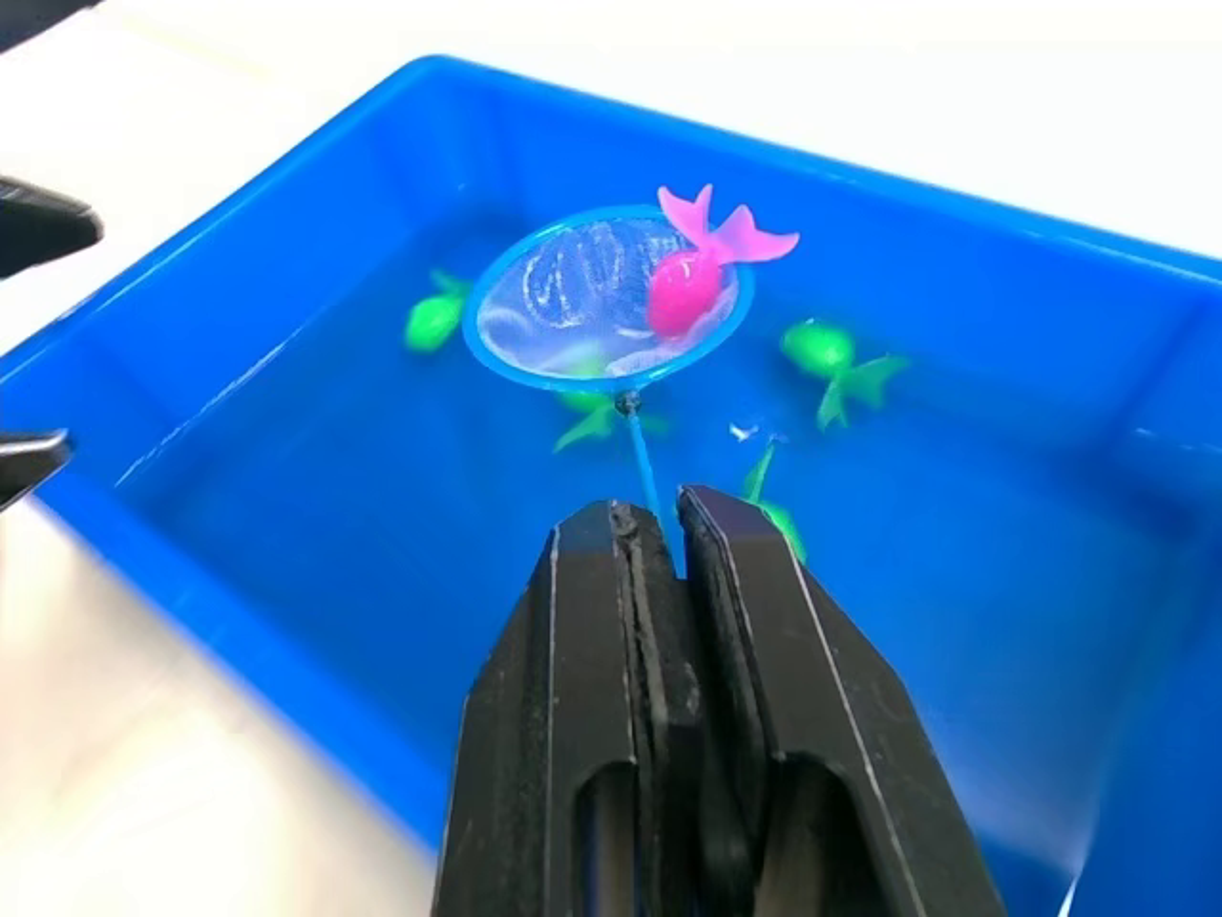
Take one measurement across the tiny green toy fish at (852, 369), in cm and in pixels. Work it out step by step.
Real size ~ 2.6 cm
Opposite edges: (831, 326), (870, 405)
Size in the image = sqrt((870 - 831)**2 + (405 - 326)**2) = 88 px
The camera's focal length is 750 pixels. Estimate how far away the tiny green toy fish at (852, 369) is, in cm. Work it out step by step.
Distance = focal length * real size / size in the image = 750 * 2.6 / 88 = 22.2 cm
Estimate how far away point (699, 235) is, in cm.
19.6
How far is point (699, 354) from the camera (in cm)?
18.4
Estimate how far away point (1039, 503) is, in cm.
19.3
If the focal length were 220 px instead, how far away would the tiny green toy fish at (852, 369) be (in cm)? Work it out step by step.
Distance = focal length * real size / size in the image = 220 * 2.6 / 88 = 6.5 cm
